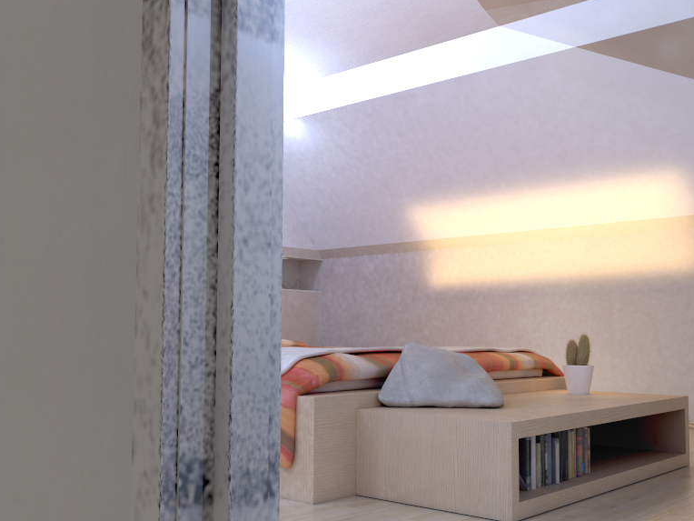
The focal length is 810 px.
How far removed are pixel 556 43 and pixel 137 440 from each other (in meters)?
4.10

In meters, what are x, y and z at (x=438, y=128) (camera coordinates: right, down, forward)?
(0.62, -0.90, 5.49)

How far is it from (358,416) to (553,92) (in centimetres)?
279

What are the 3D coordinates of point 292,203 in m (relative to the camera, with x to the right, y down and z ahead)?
(-0.46, -0.48, 6.83)

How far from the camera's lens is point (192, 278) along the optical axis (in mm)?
1118

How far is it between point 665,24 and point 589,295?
73.8 inches

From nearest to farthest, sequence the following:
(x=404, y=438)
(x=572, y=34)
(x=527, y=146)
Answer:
1. (x=404, y=438)
2. (x=572, y=34)
3. (x=527, y=146)

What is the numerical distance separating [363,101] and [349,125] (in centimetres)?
28

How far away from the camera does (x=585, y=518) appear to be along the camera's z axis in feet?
8.14

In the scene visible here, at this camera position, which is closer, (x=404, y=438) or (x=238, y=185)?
(x=238, y=185)

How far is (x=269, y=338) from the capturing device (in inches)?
46.0

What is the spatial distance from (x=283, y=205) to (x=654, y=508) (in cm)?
466

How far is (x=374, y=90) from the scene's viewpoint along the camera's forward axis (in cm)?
556

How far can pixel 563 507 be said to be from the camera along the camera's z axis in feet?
8.67

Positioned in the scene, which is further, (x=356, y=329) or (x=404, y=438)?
(x=356, y=329)

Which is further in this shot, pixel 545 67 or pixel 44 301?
pixel 545 67

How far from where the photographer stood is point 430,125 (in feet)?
18.1

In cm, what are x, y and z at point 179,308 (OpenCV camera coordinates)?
(-23, 7, 110)

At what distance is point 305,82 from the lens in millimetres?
5838

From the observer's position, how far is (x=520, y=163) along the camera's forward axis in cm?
532

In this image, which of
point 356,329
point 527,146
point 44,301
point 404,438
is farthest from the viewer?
point 356,329

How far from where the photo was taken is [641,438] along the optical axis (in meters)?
3.62

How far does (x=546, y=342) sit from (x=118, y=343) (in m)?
4.50
